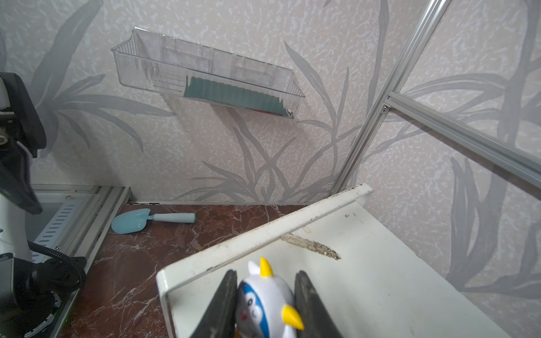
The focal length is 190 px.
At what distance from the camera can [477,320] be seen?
0.139 meters

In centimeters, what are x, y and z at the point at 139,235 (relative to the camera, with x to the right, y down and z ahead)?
(-31.5, 15.6, 48.4)

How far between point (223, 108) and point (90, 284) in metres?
0.464

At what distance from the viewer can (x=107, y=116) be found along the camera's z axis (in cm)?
46.9

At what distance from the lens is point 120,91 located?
1.458 ft

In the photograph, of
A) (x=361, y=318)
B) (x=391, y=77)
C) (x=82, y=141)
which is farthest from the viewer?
(x=391, y=77)

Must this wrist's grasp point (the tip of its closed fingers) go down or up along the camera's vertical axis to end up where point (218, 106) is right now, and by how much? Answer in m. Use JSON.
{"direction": "up", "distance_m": 0.209}

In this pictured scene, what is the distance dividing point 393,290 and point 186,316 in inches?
5.76

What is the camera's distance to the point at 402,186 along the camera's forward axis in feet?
1.703

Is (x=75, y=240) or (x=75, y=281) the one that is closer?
(x=75, y=281)

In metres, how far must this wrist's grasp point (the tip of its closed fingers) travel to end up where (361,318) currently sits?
0.082

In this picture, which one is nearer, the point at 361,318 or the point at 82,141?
the point at 361,318

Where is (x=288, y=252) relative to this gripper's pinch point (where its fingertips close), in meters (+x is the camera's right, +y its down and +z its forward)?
(0.020, 0.010, 0.055)

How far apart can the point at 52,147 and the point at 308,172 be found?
737 mm

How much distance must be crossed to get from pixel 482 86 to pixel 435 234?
305 mm

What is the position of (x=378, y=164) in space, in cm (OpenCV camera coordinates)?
(35.9, -1.6, 59.3)

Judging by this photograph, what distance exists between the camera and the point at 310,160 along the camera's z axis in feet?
2.195

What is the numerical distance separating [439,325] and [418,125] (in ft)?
1.624

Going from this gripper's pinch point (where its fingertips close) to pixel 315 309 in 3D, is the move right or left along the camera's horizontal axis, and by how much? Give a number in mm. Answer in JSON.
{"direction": "right", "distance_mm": 19}

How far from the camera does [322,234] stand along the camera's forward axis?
17.0 centimetres

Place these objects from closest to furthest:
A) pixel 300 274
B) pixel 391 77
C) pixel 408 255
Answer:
pixel 300 274, pixel 408 255, pixel 391 77

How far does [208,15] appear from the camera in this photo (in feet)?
1.298

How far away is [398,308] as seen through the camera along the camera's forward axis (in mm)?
134

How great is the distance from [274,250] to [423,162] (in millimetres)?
512

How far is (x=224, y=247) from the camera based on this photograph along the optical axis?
0.113 m

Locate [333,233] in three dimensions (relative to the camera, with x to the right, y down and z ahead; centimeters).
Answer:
(6.4, 5.4, 17.4)

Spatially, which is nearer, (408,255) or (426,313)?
(426,313)
